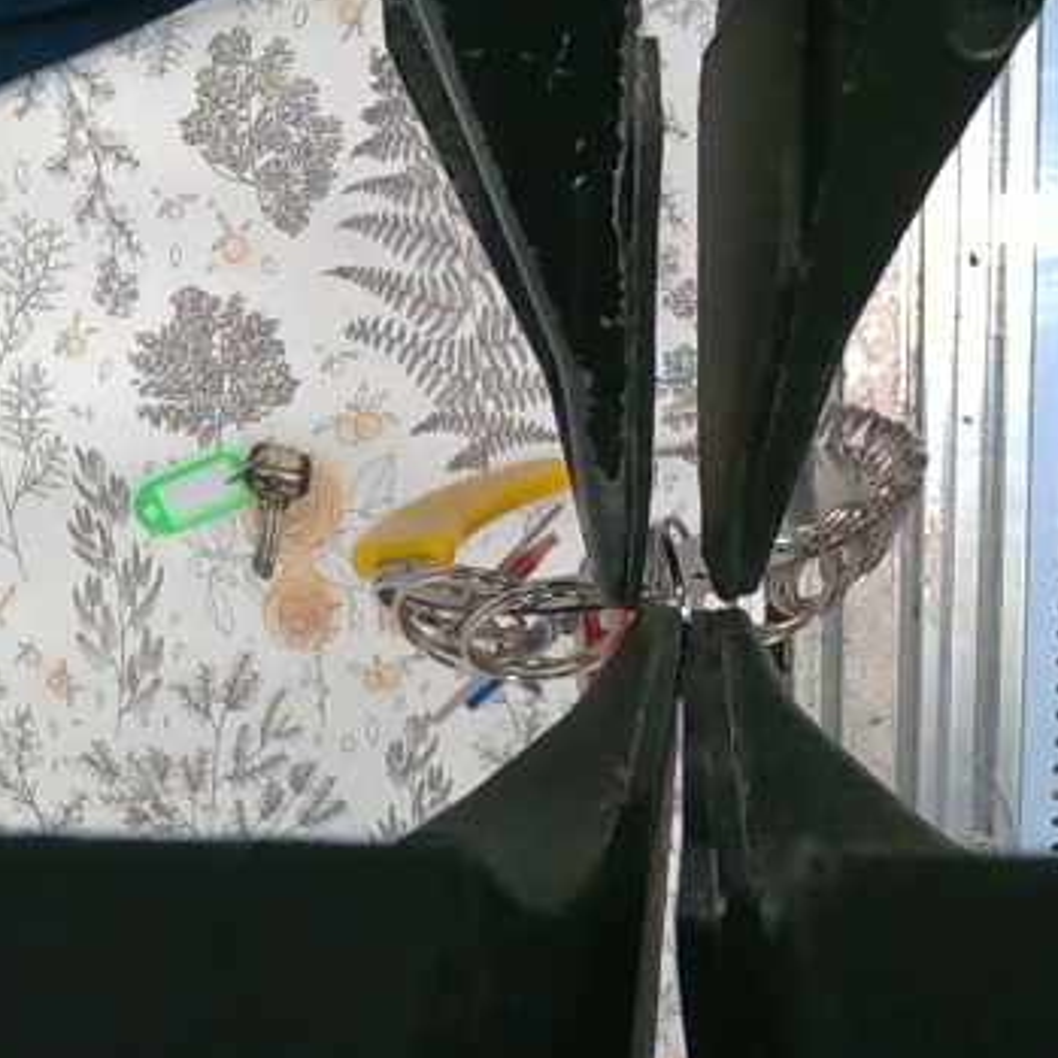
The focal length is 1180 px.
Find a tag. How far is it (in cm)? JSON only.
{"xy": [195, 492], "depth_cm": 44.7}
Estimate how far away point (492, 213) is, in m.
0.10
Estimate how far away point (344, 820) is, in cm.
46.4
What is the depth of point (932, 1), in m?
0.09
